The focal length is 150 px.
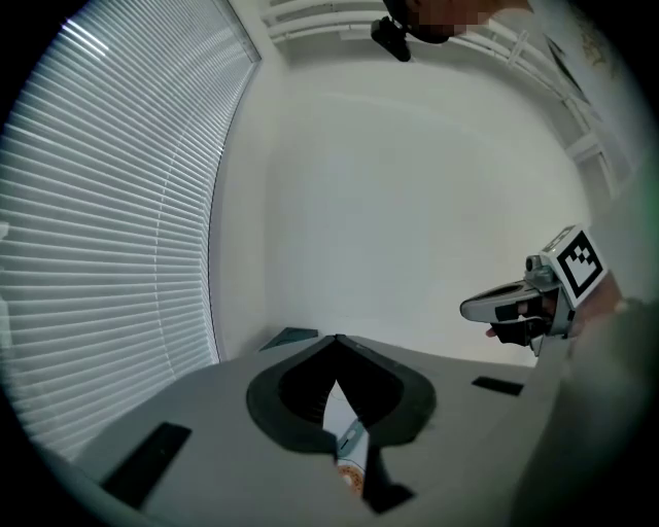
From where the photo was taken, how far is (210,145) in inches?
14.71

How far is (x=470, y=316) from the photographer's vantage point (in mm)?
163

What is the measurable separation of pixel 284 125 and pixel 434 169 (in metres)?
0.823

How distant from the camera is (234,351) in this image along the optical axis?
17.48 inches

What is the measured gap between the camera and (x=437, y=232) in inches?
21.51

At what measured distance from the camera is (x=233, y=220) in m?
0.494

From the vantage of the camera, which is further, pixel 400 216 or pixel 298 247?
pixel 298 247

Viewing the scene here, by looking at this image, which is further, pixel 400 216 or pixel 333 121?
pixel 333 121

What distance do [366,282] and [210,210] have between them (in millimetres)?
601

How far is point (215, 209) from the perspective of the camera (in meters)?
0.417

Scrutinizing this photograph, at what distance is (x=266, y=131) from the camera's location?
0.651 metres

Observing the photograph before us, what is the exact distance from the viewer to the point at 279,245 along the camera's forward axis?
0.669 meters

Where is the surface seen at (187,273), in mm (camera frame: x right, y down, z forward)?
(-396, 30, 342)

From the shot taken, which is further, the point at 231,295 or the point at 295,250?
the point at 295,250

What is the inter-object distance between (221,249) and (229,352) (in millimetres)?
343

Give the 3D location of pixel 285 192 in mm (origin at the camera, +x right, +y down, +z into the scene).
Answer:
(-208, -324, 673)

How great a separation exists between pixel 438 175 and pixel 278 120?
91.8 centimetres
